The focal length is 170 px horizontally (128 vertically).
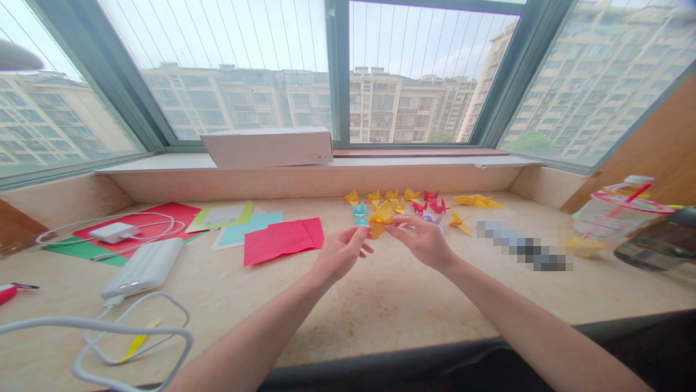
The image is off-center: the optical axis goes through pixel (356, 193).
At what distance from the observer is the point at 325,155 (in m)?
0.56

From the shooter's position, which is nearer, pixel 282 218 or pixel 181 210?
pixel 282 218

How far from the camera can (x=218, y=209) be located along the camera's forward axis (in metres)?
0.56

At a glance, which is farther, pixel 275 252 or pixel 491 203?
pixel 491 203

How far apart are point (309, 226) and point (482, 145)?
1.00 meters

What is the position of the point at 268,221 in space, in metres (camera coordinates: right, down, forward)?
(-0.259, 0.109, 0.506)

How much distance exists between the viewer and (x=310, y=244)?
0.41 m

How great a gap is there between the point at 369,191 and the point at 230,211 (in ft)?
1.58

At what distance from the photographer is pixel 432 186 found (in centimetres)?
70.2

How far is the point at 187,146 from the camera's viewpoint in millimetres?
747

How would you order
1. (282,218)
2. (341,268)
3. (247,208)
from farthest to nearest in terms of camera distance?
(247,208)
(282,218)
(341,268)

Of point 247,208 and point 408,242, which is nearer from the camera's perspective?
point 408,242

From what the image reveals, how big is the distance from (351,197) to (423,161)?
14.02 inches

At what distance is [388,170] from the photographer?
0.66 m

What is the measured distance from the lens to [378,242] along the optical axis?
1.413ft

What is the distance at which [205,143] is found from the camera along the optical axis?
0.46 metres

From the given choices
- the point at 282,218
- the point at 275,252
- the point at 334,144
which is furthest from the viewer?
the point at 334,144

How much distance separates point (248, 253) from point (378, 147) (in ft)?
2.47

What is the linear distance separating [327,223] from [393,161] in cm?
42.9

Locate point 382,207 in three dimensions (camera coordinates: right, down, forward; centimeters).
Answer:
(4.9, 3.8, 33.1)

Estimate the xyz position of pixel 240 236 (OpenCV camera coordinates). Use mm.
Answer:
(-299, 149, 441)

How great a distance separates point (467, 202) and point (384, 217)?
18.73 inches

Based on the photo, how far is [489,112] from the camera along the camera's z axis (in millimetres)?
835
